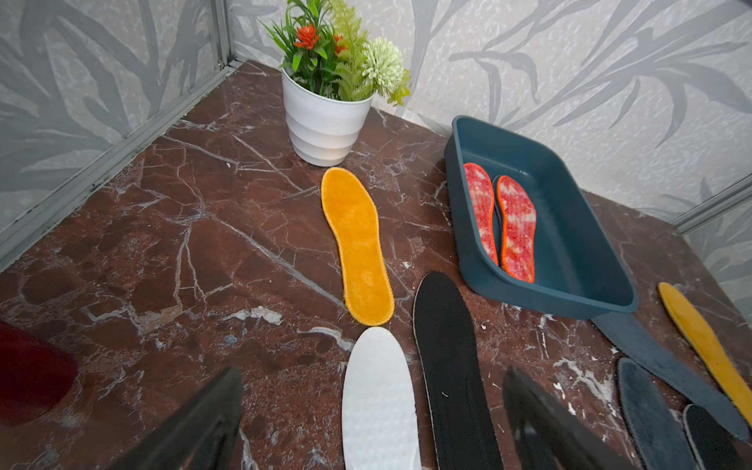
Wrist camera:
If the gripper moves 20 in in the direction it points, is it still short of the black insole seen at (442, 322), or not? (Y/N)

N.

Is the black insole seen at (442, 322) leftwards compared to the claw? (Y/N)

N.

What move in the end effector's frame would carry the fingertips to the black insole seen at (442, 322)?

Right 3.3 in, down 5.7 in, forward 7.0 in.

